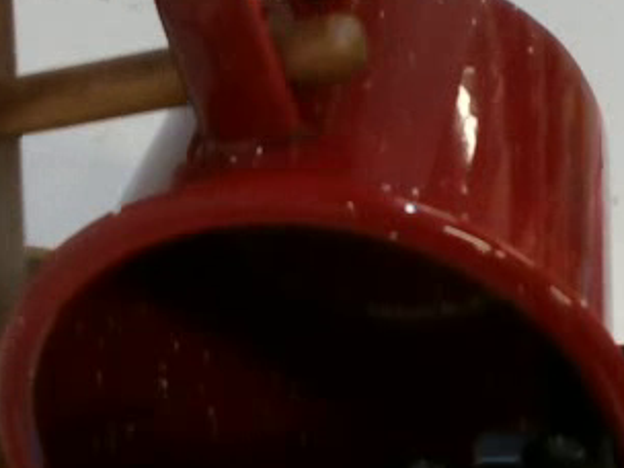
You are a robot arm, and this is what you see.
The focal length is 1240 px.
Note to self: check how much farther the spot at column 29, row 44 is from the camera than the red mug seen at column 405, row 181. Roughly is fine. 301 mm
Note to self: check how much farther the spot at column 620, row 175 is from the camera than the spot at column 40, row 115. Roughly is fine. 223 mm
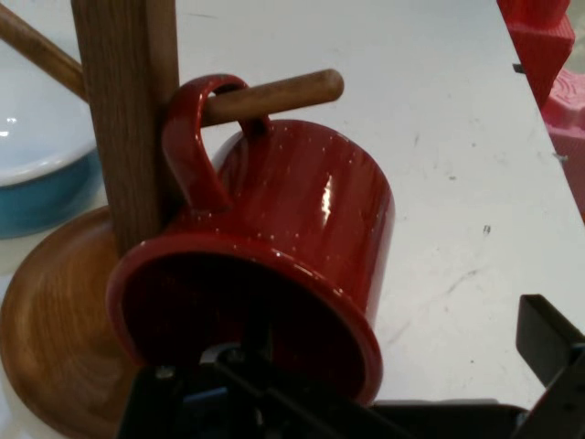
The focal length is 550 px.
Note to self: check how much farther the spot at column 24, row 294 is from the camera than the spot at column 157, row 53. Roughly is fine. 108 mm
